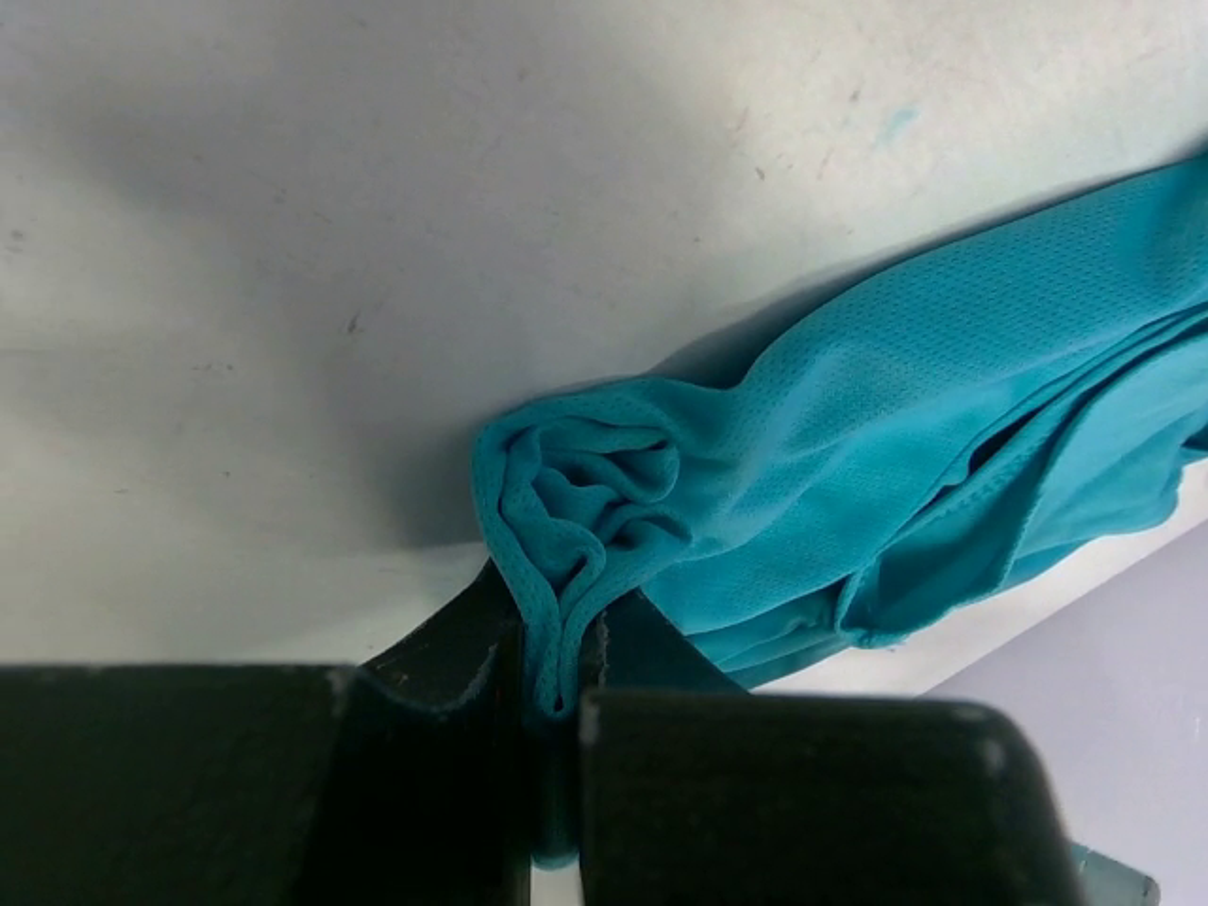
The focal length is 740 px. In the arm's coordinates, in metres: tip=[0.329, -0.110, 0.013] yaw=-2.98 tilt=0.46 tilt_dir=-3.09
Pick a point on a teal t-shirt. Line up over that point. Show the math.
Teal t-shirt: pixel (850, 491)
Spot straight below the gripper: (555, 514)
Offset right in the picture ≈ 0.065 m
Offset up in the picture ≈ -0.009 m (as if seen from straight overhead; perspective puts the point's pixel above the landing spot)
Picture right, in the arm's axes = (cos(yaw), sin(yaw)) = (cos(-2.98), sin(-2.98)) = (-0.987, -0.161)
Picture up, in the arm's axes = (-sin(yaw), cos(yaw)) = (0.161, -0.987)
Move = offset right · picture right + offset up · picture up = 0.065 · (-0.987, -0.161) + (-0.009) · (0.161, -0.987) = (-0.066, -0.002) m
Target = tip + move = (0.329, -0.110) + (-0.066, -0.002) = (0.263, -0.112) m
Length of the move = √((-0.066)² + (-0.002)²) = 0.066 m
Lined up before the move (within 0.02 m)? 0.066 ≥ 0.02, so no
